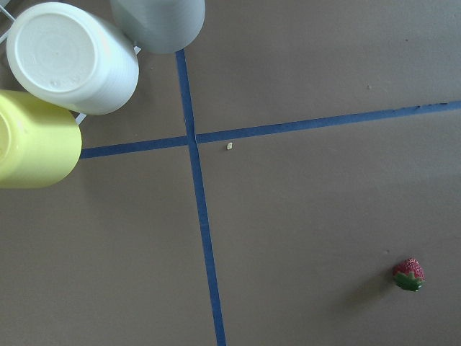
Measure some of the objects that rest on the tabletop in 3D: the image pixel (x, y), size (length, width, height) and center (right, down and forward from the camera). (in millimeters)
red toy strawberry: [408, 274]; [36, 24, 30]; [200, 113, 376] mm

